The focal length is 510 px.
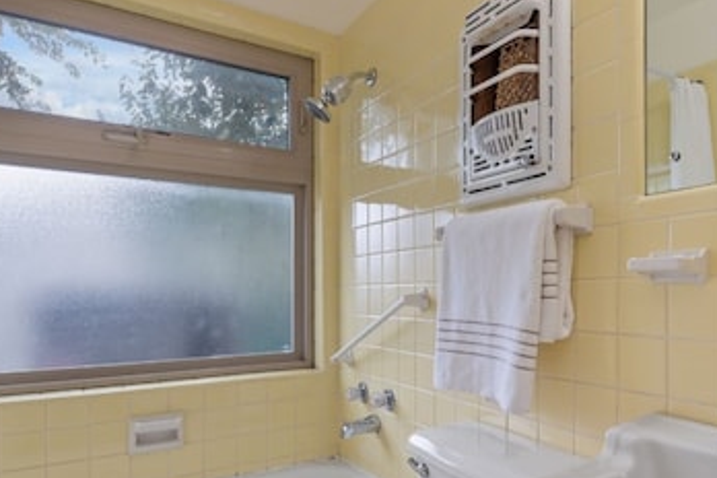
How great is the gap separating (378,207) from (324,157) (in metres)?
0.47

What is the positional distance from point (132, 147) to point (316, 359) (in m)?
1.04

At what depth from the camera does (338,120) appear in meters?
2.32

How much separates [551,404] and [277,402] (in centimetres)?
128

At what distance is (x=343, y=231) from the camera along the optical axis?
87.7 inches

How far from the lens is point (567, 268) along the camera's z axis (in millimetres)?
1025

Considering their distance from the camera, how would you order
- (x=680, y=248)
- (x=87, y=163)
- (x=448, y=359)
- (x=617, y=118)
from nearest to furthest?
(x=680, y=248) → (x=617, y=118) → (x=448, y=359) → (x=87, y=163)

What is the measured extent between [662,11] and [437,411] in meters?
1.16

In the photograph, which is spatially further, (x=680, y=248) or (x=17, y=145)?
(x=17, y=145)

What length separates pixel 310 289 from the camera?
2301mm

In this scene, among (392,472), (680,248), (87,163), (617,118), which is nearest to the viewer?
(680,248)

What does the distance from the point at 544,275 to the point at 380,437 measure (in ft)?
3.50

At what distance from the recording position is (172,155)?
6.98 ft

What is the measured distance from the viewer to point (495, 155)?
1.26m

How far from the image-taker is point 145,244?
6.87ft

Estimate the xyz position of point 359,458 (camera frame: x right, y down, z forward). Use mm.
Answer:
(16, 867, 1949)

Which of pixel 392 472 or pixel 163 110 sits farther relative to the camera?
pixel 163 110

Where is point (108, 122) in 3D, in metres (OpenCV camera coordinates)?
(-0.83, -0.38, 2.08)

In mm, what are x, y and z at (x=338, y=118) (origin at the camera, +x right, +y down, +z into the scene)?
(-50, -498, 2318)

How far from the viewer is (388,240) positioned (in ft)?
6.06

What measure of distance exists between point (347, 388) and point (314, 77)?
4.43ft

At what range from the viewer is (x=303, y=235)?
2.33 metres

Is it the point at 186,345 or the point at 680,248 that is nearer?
the point at 680,248
